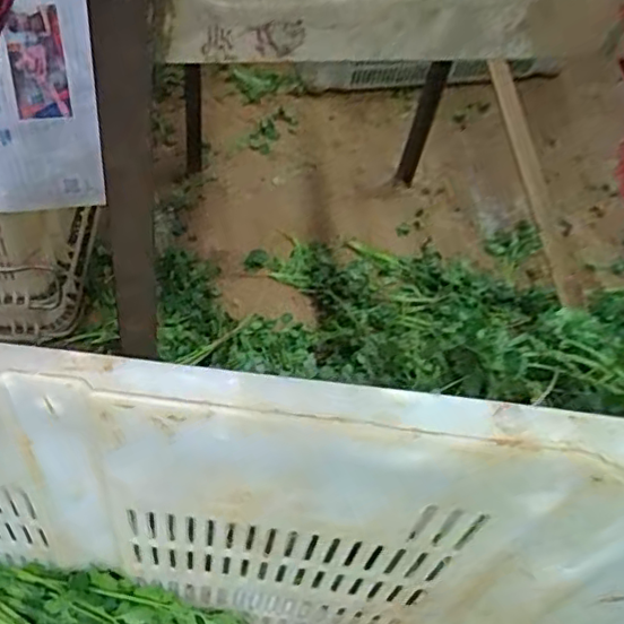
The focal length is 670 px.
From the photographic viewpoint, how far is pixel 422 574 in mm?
369

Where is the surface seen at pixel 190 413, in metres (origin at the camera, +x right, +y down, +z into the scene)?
(-0.050, 0.041, 0.262)

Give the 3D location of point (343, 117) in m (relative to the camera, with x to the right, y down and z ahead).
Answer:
(0.041, -0.405, 1.572)

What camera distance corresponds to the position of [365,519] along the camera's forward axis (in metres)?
0.32

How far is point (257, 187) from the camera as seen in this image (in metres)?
1.41

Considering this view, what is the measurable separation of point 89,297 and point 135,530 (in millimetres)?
900

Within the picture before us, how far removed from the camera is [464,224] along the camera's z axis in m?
1.37

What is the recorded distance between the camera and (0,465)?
12.00 inches

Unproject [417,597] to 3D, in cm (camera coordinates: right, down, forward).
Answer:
(5.8, 16.6, 39.3)

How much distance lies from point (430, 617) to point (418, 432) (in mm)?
196

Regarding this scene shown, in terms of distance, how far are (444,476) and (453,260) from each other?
104.7cm

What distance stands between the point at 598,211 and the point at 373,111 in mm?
487

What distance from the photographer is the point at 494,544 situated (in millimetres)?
329

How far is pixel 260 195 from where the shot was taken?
4.587ft

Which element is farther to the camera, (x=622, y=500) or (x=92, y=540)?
(x=92, y=540)

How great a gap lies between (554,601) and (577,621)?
58 mm

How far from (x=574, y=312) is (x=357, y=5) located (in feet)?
1.66

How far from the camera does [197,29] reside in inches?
12.00

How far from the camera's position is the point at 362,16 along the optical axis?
12.23 inches
